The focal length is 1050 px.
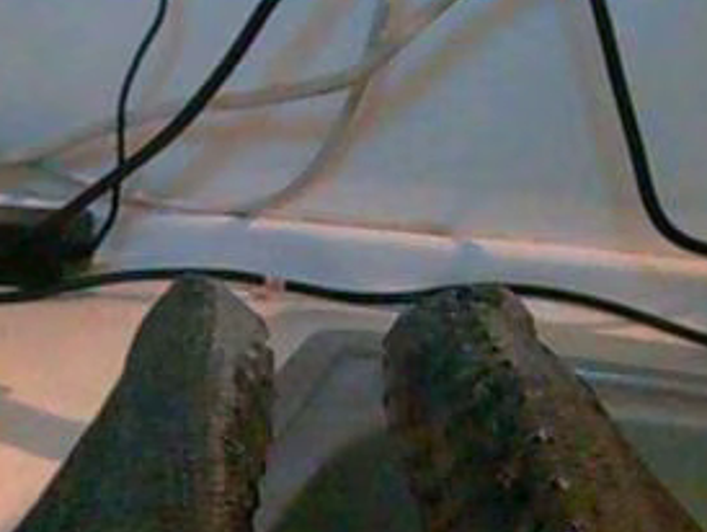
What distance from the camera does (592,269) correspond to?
1.636ft

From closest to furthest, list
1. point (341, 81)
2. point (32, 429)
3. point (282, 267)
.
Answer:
point (32, 429)
point (341, 81)
point (282, 267)

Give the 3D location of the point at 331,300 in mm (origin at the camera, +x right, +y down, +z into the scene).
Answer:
(-12, 17, 518)

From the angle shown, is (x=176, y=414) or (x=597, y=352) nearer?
(x=176, y=414)

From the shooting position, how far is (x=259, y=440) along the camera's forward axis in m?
0.08

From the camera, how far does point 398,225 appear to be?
527mm

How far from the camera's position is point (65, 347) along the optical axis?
43.6 centimetres

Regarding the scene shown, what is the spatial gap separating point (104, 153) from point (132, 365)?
0.47 m

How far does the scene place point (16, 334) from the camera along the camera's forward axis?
0.45m

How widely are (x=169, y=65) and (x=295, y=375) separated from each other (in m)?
0.19

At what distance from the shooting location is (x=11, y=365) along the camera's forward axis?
41.1cm

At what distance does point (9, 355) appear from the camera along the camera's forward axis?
42.4 centimetres

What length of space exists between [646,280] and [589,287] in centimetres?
2.5

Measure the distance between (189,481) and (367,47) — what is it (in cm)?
42.9

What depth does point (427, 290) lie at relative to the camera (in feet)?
1.70

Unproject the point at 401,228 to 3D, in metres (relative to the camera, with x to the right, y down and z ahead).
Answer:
(0.023, -0.019, 0.526)

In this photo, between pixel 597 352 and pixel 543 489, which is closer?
pixel 543 489

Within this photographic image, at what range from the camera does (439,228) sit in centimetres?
52.2

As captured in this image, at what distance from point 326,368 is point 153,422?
1.158 ft

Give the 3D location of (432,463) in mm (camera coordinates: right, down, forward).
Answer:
(6, 17, 90)

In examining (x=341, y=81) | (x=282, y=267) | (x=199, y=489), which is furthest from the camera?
(x=282, y=267)

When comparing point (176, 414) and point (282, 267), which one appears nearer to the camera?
point (176, 414)
